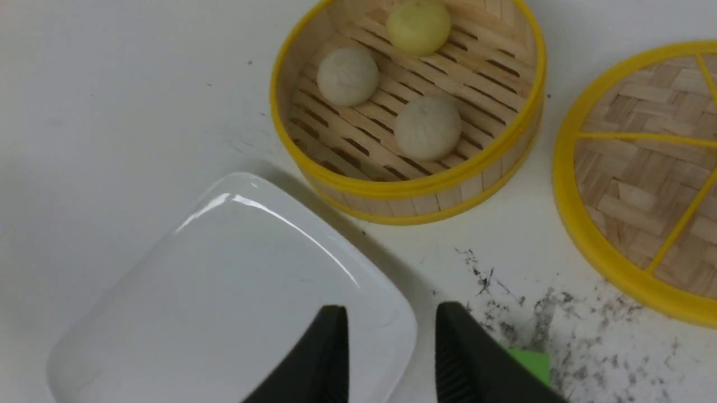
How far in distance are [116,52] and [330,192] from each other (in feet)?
1.172

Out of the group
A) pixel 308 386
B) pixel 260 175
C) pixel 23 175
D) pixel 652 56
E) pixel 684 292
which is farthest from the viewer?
pixel 23 175

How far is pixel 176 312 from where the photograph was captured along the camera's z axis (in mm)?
417

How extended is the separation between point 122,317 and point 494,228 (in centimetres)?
31.3

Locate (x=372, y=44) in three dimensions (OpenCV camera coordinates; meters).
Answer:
(0.010, -0.146, 0.447)

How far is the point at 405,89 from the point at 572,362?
238 millimetres

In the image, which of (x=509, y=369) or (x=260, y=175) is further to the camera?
(x=260, y=175)

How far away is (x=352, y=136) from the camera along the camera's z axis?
0.413 m

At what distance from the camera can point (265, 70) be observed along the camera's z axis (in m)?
0.499

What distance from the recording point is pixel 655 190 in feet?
1.068

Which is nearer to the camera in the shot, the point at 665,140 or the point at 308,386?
the point at 308,386

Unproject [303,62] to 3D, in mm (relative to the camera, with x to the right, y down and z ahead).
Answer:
(-49, -127, 436)

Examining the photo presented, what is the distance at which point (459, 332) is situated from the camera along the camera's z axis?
0.097 m

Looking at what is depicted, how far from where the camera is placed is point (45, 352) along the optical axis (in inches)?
17.40

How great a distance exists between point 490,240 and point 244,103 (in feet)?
0.887

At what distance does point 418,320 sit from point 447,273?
0.132 ft

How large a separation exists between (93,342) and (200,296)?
3.98 inches

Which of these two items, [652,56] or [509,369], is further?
[652,56]

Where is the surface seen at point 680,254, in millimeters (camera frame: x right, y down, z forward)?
(194, 27, 308)

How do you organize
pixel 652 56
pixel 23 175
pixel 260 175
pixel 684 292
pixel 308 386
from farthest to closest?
pixel 23 175
pixel 260 175
pixel 652 56
pixel 684 292
pixel 308 386

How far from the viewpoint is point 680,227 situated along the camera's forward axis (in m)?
0.312

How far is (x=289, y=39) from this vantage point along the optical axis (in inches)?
16.87

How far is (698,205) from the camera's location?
31.3cm
